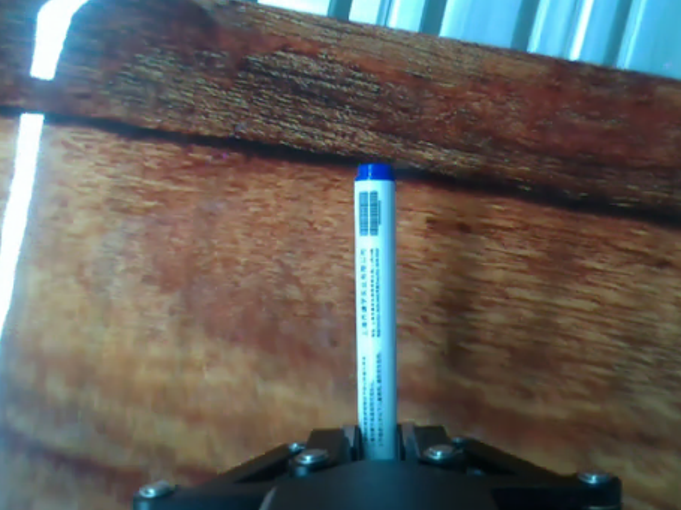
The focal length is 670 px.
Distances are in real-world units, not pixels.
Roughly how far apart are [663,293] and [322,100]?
17.3 centimetres

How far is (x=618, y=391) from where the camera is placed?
299 mm

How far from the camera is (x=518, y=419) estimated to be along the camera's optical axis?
305 millimetres

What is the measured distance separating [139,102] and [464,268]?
6.30 inches

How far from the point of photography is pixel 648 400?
298mm

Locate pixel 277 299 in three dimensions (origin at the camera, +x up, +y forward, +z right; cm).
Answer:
(-2.0, 30.9, -2.8)

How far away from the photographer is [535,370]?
11.87 inches

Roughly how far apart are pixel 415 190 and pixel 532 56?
0.248 ft

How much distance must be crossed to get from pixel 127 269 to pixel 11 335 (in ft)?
0.21

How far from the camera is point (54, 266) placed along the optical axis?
1.039 feet

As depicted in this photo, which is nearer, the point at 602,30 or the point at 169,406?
the point at 602,30

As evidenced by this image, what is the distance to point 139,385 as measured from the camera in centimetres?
32.1

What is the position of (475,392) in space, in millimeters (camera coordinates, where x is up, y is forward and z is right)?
(-63, 306, 62)

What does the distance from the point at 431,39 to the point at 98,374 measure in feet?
0.70

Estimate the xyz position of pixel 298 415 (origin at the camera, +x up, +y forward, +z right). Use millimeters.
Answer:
(-74, 316, -19)

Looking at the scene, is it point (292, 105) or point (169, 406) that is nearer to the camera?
point (292, 105)

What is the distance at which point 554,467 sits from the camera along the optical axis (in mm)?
307

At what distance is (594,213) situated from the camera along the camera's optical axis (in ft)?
0.95

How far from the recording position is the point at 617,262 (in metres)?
0.29

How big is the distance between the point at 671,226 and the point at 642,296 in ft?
0.11

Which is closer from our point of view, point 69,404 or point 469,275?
point 469,275
